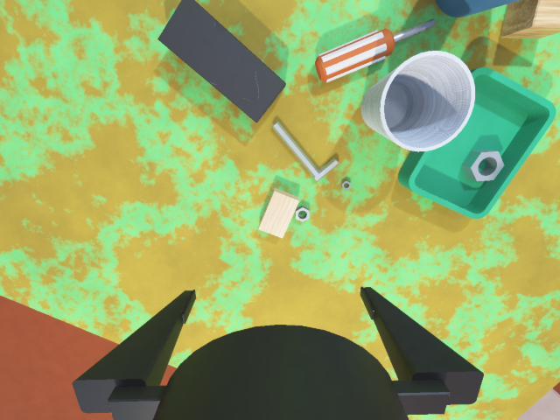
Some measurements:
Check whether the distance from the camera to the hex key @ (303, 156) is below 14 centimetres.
No
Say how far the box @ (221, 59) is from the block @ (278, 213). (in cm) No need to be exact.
17 centimetres
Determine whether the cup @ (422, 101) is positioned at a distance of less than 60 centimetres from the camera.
Yes
